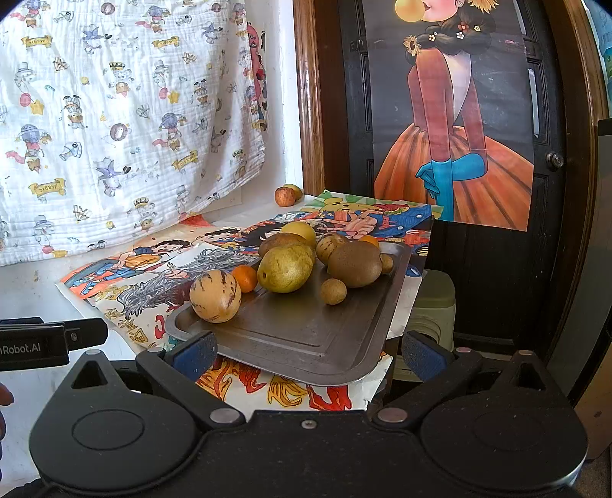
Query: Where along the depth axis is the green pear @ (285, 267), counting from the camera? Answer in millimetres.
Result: Roughly 301 mm
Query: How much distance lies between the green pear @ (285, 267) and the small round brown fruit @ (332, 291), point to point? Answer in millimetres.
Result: Roughly 56 mm
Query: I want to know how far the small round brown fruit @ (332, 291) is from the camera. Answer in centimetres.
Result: Roughly 28.4 cm
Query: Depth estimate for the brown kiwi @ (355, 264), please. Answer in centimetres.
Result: Roughly 30.6 cm
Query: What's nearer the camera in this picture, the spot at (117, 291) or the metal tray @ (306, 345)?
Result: The metal tray @ (306, 345)
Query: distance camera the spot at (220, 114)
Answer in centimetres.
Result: Roughly 61.7 cm
